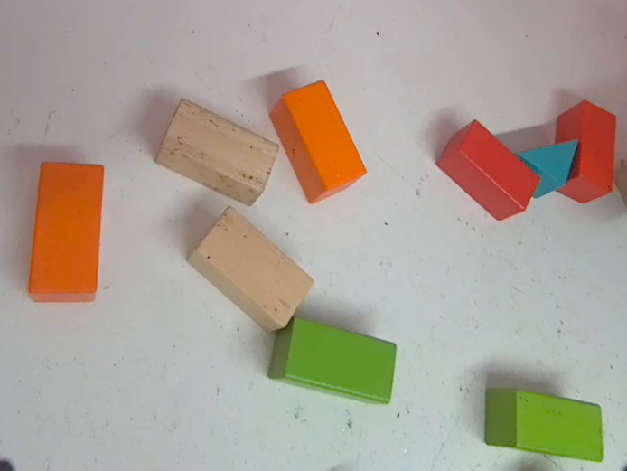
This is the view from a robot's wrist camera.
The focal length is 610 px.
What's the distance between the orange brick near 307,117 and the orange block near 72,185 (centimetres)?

13.4 cm.

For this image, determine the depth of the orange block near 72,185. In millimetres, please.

295 mm.

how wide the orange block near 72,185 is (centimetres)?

3.0 cm.

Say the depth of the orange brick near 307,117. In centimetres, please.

35.8 cm.

